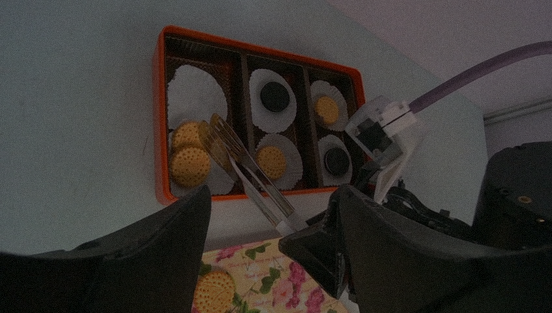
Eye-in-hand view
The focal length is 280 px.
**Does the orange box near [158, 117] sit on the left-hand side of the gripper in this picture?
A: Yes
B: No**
A: Yes

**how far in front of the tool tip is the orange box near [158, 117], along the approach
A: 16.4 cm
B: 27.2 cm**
A: 16.4 cm

